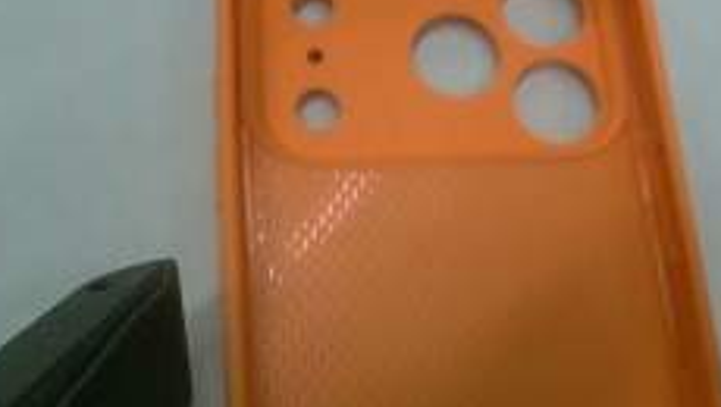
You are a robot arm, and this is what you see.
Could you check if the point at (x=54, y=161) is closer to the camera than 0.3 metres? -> yes
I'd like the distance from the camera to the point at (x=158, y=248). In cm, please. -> 11.8
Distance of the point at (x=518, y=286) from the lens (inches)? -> 4.5
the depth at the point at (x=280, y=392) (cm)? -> 10.8
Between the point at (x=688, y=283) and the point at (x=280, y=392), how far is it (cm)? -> 7.2
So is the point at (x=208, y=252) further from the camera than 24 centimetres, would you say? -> no
